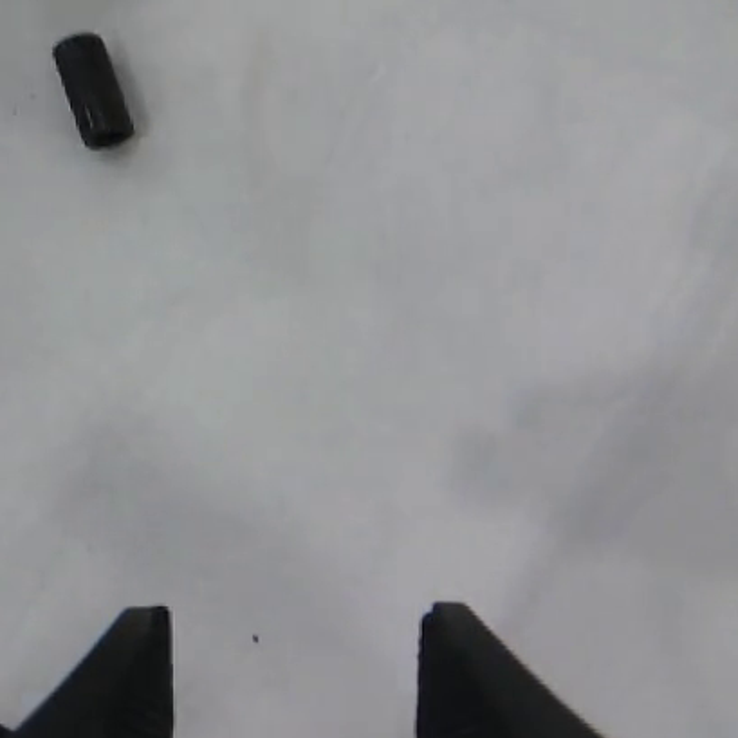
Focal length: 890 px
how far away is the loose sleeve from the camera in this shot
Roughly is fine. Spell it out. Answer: twenty-nine centimetres
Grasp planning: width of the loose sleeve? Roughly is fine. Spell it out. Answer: two centimetres
